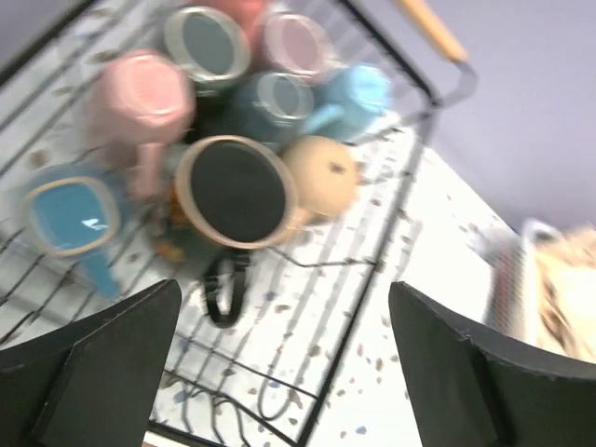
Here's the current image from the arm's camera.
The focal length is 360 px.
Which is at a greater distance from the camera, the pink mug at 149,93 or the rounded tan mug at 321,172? The rounded tan mug
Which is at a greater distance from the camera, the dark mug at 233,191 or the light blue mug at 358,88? The light blue mug
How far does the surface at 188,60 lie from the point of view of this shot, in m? 0.317 m
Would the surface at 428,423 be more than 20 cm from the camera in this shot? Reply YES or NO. NO
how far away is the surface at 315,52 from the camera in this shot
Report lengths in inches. 15.6 in
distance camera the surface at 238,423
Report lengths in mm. 402 mm
